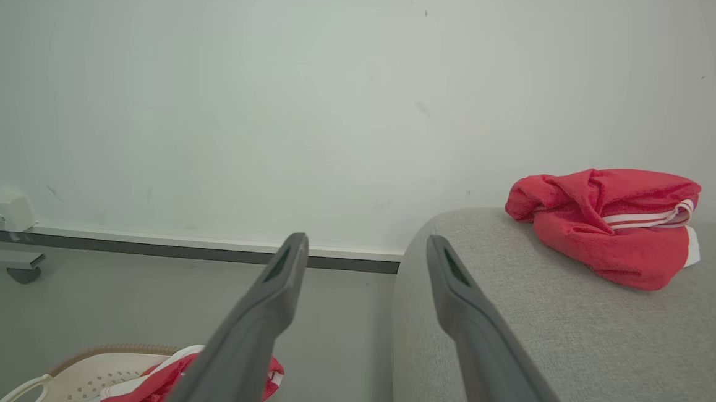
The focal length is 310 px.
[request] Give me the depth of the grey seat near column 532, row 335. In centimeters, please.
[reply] I'd say 24 cm.
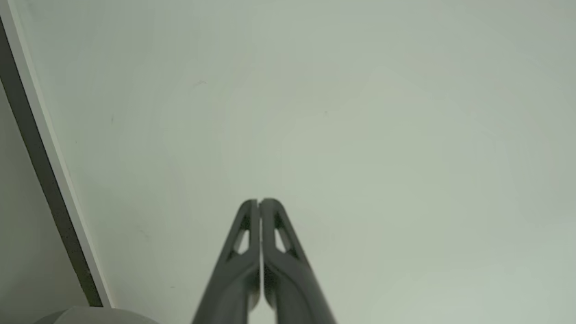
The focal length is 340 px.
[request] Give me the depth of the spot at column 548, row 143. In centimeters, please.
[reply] I'd say 73 cm.
